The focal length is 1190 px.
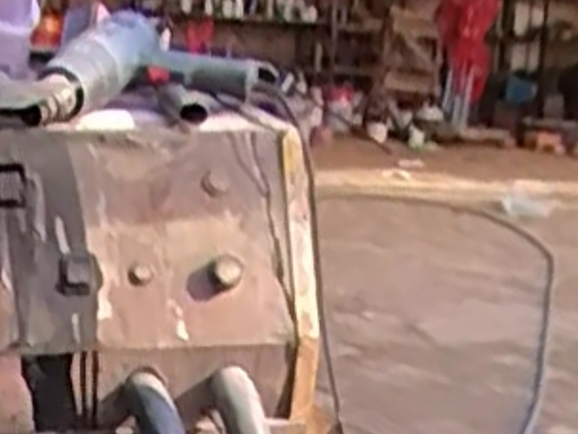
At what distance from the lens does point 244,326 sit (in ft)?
3.44

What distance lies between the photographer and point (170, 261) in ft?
3.37

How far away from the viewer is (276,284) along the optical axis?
1044 mm

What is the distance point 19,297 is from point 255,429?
0.759 ft

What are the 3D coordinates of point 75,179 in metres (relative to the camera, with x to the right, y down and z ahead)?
(-0.184, -0.032, 1.017)

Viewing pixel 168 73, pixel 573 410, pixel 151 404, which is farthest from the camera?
pixel 573 410

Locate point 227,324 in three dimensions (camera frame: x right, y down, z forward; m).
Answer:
(-0.055, 0.095, 1.046)

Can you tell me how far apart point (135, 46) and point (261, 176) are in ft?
0.65

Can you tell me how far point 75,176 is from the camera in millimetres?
1015

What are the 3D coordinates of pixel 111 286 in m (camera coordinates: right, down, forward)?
(-0.153, 0.059, 1.012)

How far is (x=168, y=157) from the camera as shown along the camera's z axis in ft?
3.46

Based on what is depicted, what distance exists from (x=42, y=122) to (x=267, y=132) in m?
0.20

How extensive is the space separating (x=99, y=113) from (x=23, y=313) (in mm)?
216

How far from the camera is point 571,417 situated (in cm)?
263.9

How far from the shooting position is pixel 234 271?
1038mm

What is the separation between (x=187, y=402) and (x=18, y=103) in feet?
1.00

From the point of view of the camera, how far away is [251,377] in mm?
1055

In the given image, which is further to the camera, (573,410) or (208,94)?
(573,410)

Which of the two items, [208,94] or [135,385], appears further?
[208,94]

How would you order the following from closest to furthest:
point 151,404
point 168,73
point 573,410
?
point 151,404
point 168,73
point 573,410

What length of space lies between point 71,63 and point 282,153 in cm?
21.1

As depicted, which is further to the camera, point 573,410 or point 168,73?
point 573,410

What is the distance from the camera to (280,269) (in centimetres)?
105.9
